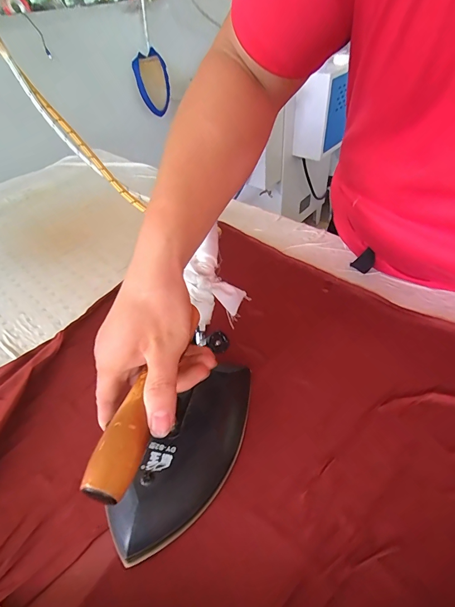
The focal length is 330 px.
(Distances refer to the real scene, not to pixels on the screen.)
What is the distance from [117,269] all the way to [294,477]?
408 millimetres

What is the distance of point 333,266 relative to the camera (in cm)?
52.0

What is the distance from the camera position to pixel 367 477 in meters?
0.303

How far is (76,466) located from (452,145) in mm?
412

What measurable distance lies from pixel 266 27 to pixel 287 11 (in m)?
0.018

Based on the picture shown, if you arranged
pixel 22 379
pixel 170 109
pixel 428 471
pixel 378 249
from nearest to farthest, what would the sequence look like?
pixel 428 471 < pixel 22 379 < pixel 378 249 < pixel 170 109

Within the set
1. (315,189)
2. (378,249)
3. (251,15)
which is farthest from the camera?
(315,189)

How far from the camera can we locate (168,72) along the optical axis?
146.5cm

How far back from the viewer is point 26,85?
597 millimetres

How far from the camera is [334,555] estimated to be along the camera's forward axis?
264 millimetres

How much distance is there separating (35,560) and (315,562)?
0.230 m

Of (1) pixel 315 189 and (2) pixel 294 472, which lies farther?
(1) pixel 315 189

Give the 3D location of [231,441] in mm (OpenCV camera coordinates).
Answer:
(4, 135, 327)

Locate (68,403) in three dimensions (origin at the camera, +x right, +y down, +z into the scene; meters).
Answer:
(-0.179, 0.113, 0.378)

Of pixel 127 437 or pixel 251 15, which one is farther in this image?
pixel 251 15

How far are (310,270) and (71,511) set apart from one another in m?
0.419

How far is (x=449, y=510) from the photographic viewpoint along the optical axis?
0.278 m

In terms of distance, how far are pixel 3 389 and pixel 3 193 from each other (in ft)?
2.022

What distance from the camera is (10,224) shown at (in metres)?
0.714

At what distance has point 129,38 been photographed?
4.184 ft

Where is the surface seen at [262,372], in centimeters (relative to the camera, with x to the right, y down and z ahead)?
(4.0, 8.0, 38.8)

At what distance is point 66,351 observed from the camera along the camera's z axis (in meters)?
0.429
